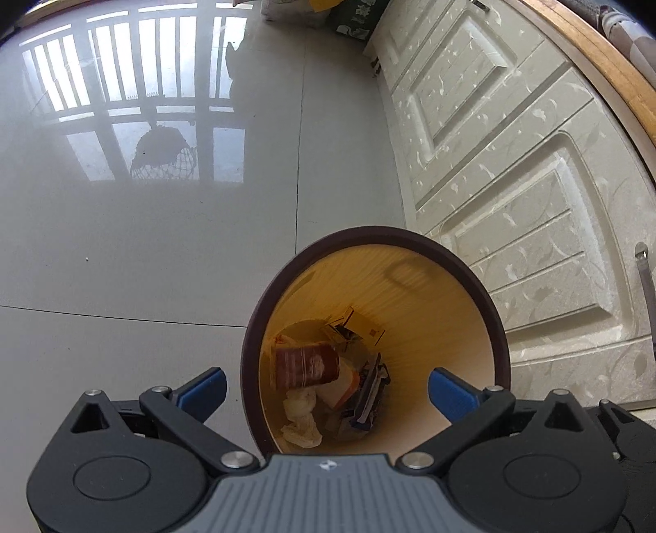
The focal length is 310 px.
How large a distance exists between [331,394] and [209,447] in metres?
0.366

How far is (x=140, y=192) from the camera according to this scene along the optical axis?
1.498 feet

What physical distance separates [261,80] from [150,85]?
0.289 metres

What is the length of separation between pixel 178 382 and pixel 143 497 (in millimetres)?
413

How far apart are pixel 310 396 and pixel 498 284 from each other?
0.923ft

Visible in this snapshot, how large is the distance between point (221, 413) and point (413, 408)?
0.896ft

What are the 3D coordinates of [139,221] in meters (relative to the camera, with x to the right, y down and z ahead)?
(-0.325, -0.134, 0.445)

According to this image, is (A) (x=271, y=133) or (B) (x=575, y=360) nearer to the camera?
(B) (x=575, y=360)

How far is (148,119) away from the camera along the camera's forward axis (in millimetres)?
499

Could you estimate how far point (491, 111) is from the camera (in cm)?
31.8

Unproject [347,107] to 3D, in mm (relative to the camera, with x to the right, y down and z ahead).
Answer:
(51, -482, 662)

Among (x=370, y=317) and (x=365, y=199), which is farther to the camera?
(x=365, y=199)

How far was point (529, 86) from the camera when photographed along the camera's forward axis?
24.4 cm

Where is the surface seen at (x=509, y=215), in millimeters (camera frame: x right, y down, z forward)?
(218, -100, 309)

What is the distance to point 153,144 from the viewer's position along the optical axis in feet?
1.602

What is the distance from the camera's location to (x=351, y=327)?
40.6 cm

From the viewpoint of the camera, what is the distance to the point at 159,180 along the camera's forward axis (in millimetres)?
474

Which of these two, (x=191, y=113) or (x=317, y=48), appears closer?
(x=191, y=113)

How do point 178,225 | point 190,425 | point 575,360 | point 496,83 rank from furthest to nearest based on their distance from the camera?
point 178,225, point 496,83, point 575,360, point 190,425

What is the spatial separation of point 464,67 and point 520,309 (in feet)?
1.295

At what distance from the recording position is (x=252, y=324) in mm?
203

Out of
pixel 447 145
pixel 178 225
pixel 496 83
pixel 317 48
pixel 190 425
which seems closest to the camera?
pixel 190 425

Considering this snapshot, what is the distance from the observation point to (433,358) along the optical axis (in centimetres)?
35.3
